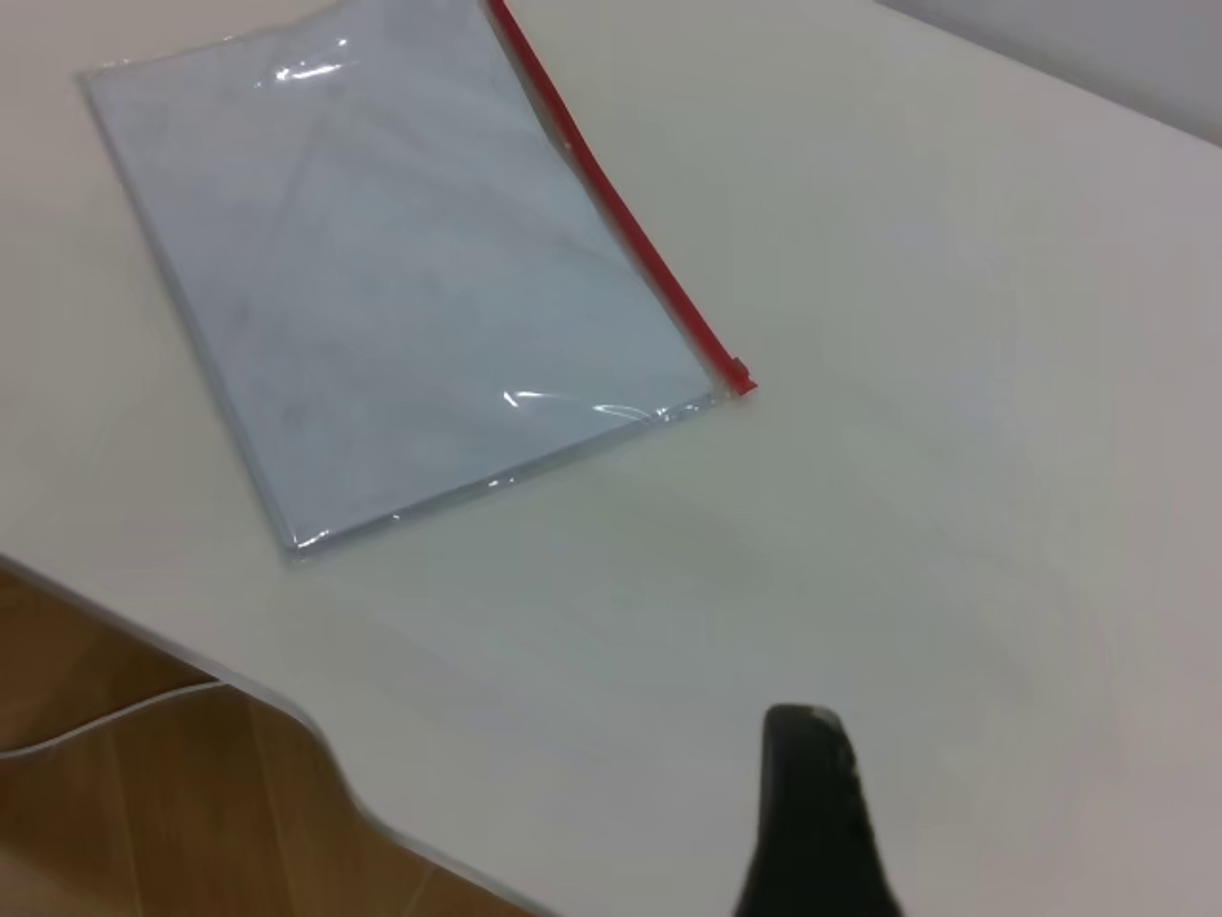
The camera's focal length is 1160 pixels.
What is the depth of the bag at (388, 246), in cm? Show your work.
Physical size ≈ 23.6 cm
Endpoints: (187, 334), (593, 157)
Size in the image = √((593 − 187)² + (334 − 157)²) = 443 px
Depth = focal length × physical size / size in the image = 1160 × 23.6 / 443 = 61.8 cm
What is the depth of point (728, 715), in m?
0.490
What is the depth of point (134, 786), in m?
1.148
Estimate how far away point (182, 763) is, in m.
1.164
